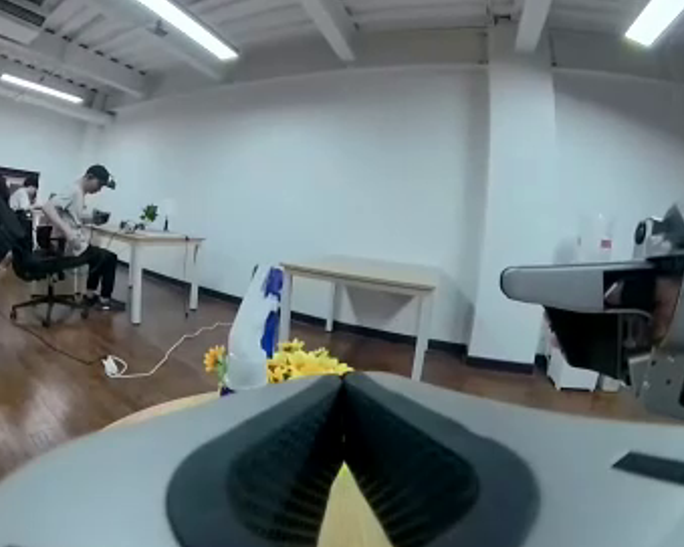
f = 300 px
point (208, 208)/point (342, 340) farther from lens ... point (208, 208)
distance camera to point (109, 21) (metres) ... 2.2
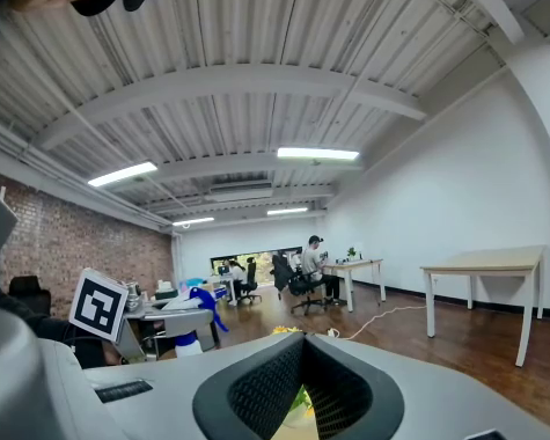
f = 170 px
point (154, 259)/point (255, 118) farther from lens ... point (154, 259)
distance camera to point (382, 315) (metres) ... 1.9
